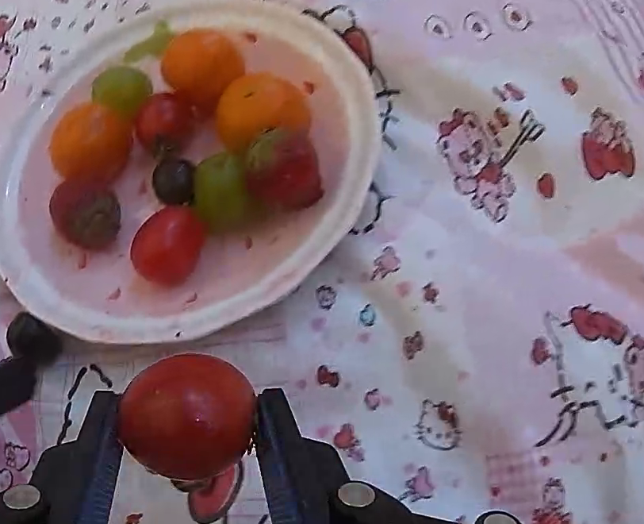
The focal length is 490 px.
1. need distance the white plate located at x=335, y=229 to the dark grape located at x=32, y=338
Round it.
5 inches
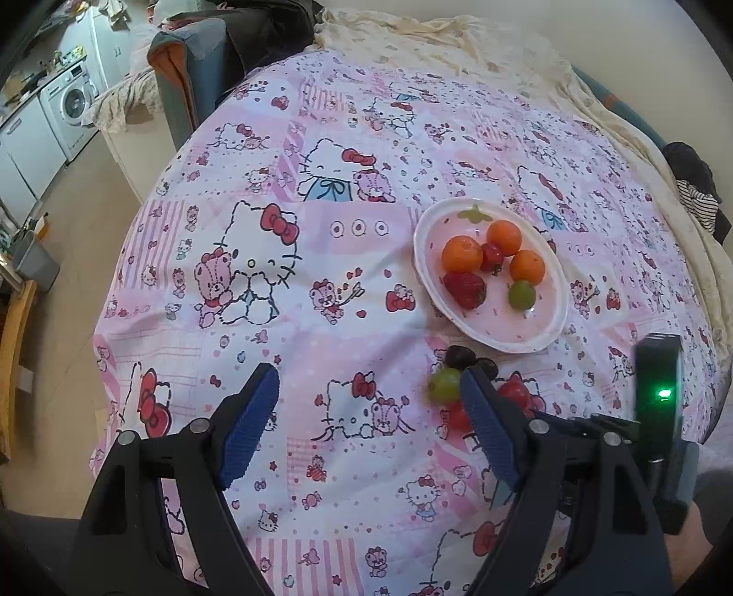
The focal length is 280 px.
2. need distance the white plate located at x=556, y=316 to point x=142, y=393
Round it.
16 inches
